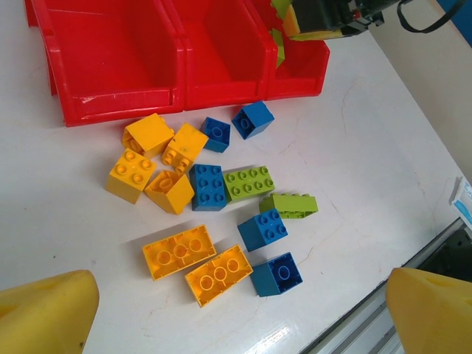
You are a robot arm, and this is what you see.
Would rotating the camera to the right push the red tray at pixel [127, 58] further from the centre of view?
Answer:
yes
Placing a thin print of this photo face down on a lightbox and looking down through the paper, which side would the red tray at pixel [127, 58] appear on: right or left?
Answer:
right
